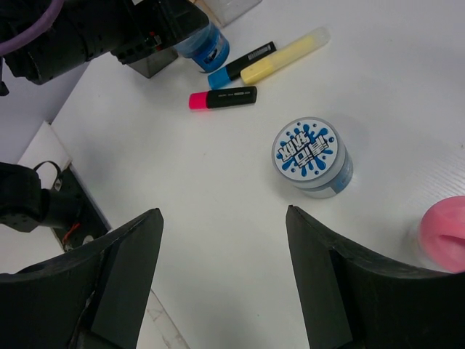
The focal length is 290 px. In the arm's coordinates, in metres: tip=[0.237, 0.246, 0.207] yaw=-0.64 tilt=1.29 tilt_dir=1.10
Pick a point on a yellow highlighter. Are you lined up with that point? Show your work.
Yellow highlighter: at (318, 36)
Where the gripper would land if lowered straight down: (315, 249)
Error right in the picture: about 0.039 m
Error up in the picture: about 0.249 m
Picture right, in the arm's axes = (cos(yaw), sin(yaw)) = (cos(-0.64), sin(-0.64)) = (0.802, -0.597)
Picture up, in the arm's axes = (-sin(yaw), cos(yaw)) = (0.597, 0.802)
Move = error right * picture right + error up * picture up = 0.039 * (0.802, -0.597) + 0.249 * (0.597, 0.802) = (0.180, 0.176) m
Target = tip + move = (0.237, 0.246) + (0.180, 0.176) = (0.417, 0.422) m
Length of the move = sqrt(0.180^2 + 0.176^2) = 0.252 m
Lined up (within 0.02 m)? 0.252 >= 0.02, so no
